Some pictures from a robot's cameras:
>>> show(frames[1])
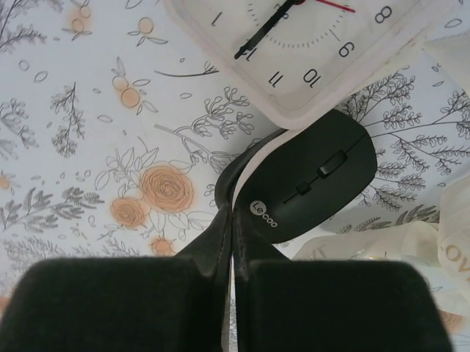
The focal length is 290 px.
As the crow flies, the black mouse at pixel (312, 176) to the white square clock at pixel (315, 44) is 6.4 cm.
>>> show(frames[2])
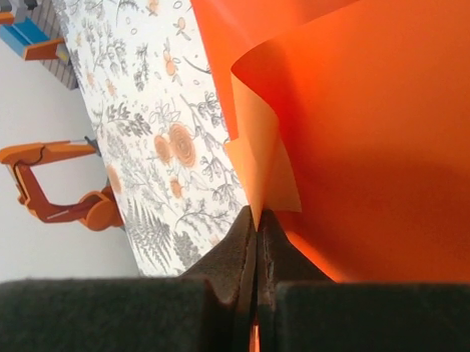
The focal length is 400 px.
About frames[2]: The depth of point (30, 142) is 54.8 cm.
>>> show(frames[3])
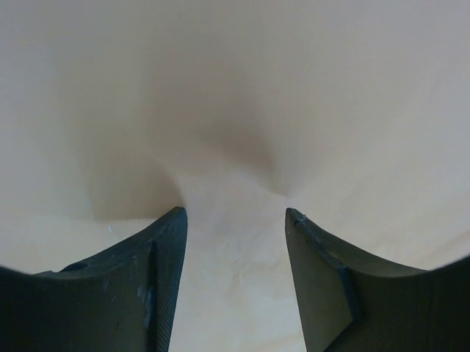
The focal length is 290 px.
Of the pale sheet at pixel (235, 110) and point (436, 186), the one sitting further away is point (436, 186).
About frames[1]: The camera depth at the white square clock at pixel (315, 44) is 11.9 cm.
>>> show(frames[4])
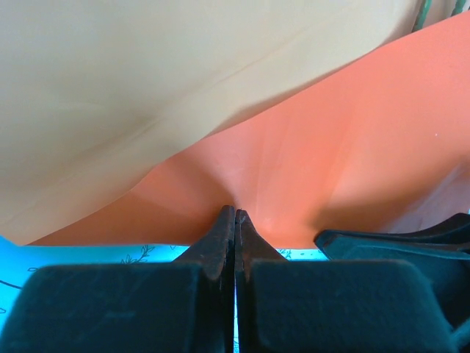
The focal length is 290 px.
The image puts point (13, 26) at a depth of 8.5 cm.
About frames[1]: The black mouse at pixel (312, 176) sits 15.1 cm from the camera.
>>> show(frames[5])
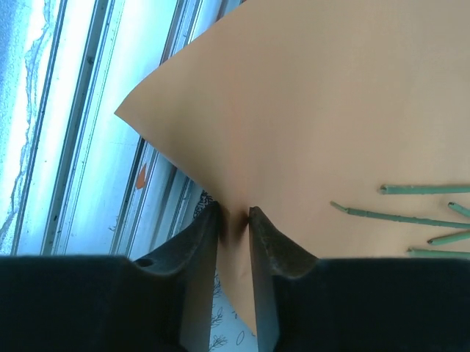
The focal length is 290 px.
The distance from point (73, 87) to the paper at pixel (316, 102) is 11.8 cm.
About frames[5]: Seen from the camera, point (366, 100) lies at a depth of 16.6 cm.
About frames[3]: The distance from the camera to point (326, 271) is 8.0 cm.
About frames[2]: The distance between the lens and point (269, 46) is 15.8 cm.
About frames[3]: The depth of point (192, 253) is 16.4 cm.
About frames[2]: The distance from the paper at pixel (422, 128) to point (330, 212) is 4.8 cm.
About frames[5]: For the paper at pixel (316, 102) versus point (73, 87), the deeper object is the paper at pixel (316, 102).
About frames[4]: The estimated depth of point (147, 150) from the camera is 11.8 cm.
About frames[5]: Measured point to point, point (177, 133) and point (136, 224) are 5.2 cm apart.
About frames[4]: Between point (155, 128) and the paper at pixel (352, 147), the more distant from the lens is the paper at pixel (352, 147).
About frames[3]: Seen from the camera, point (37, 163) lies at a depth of 12.5 cm.
